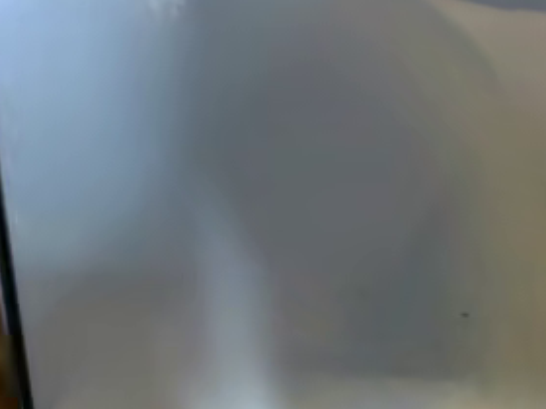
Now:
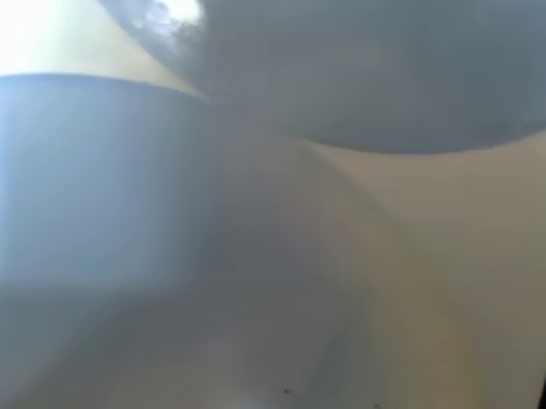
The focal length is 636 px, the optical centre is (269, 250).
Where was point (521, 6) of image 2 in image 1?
out of view
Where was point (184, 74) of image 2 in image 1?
out of view
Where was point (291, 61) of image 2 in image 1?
out of view
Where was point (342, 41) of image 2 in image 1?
out of view
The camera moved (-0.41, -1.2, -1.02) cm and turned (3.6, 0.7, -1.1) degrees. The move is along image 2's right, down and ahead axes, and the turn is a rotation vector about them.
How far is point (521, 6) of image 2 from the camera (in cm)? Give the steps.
In image 1: out of view, so can't triangulate
Depth by eye ~ 6.2 cm
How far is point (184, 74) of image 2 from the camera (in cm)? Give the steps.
In image 1: out of view, so can't triangulate
Depth by eye ~ 6.5 cm
